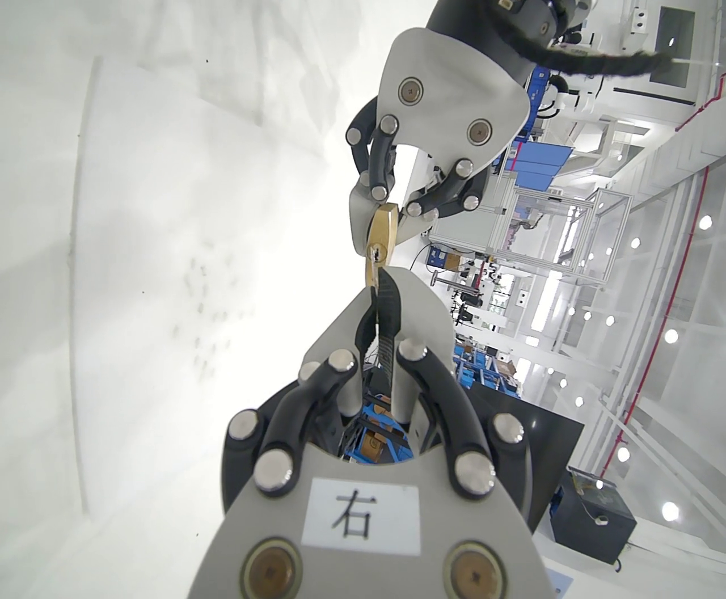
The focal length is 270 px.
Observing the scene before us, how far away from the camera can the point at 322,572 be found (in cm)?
4.5

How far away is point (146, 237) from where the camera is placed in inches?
6.37

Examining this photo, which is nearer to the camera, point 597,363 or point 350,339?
point 350,339

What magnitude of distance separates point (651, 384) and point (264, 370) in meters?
6.10

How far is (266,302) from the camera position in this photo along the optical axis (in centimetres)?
27.3

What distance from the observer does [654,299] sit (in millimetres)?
4329

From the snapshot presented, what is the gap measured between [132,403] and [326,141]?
11.38 inches

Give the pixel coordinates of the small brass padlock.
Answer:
(379,235)

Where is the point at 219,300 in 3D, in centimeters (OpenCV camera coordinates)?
(-12.6, 1.2, 22.3)

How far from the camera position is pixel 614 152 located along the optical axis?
5.39 m

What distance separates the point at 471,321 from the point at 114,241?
6738mm

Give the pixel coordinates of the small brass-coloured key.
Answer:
(370,277)

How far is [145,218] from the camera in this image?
0.520ft

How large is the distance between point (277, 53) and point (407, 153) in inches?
11.60

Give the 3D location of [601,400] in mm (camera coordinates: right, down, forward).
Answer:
(4156, 2059, 4618)

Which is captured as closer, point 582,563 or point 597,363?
point 582,563

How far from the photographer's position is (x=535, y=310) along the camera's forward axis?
5.98 metres

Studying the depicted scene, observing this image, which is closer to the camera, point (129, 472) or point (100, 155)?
point (100, 155)

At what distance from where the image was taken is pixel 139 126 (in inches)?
5.58
